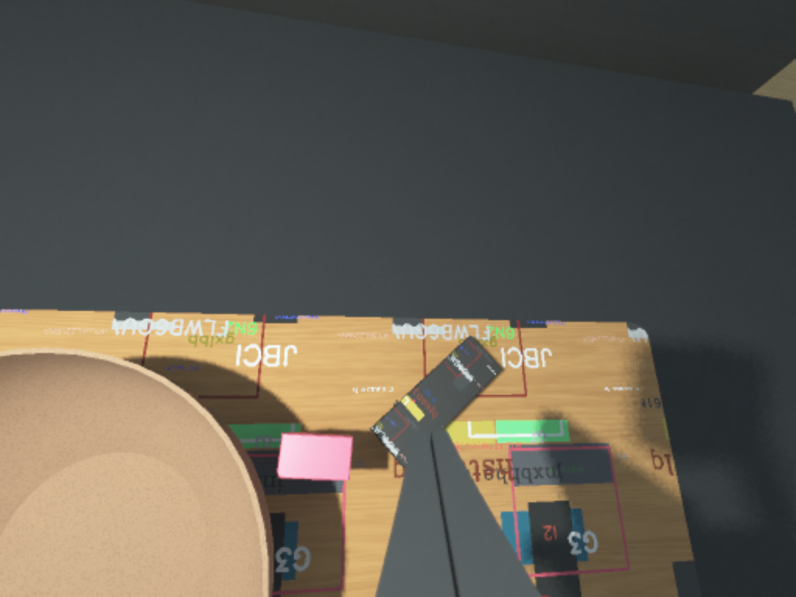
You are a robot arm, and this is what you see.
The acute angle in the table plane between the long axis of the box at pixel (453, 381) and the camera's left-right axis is 42°.
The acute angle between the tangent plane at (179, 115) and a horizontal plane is 0°.
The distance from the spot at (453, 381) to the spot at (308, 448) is 0.134 m.
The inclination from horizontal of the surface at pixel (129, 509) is 0°.
